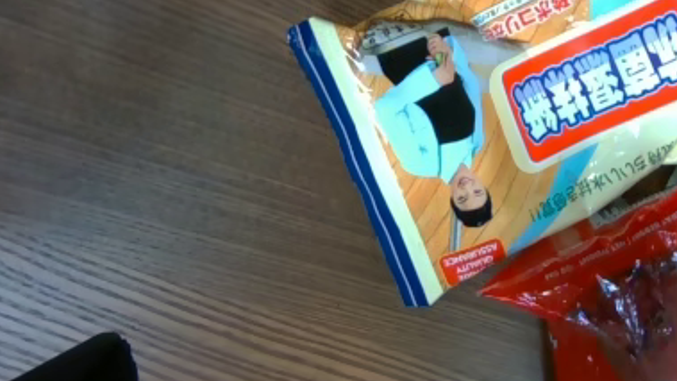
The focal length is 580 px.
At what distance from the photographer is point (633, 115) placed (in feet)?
0.757

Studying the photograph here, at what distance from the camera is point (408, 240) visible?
252 millimetres

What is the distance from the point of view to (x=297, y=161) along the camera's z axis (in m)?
0.275

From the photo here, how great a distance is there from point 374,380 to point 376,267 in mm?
63

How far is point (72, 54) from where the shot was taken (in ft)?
0.859

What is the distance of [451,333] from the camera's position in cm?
30.2

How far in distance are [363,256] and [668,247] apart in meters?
0.140

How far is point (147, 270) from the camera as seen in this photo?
290mm

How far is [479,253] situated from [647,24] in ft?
0.391

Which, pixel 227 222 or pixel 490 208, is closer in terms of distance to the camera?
pixel 490 208

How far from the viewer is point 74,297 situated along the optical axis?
0.294 metres

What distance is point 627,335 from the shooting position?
0.756 feet

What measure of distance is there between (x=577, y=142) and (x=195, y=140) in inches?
6.69

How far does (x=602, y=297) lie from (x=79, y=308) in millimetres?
238

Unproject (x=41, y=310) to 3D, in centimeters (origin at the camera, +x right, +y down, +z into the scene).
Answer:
(-13.6, 5.5, 29.5)

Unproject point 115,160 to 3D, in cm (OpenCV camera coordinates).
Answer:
(-9.8, -1.4, 27.5)

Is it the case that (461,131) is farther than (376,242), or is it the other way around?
(376,242)

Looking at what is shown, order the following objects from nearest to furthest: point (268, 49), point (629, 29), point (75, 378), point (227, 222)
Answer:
point (75, 378) → point (629, 29) → point (268, 49) → point (227, 222)

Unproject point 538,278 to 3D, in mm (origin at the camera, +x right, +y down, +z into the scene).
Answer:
(83, 36, 233)

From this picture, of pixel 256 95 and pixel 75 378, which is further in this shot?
pixel 256 95

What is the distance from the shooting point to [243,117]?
26.9 cm

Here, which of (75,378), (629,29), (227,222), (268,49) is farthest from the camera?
(227,222)

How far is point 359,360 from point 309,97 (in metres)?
0.137
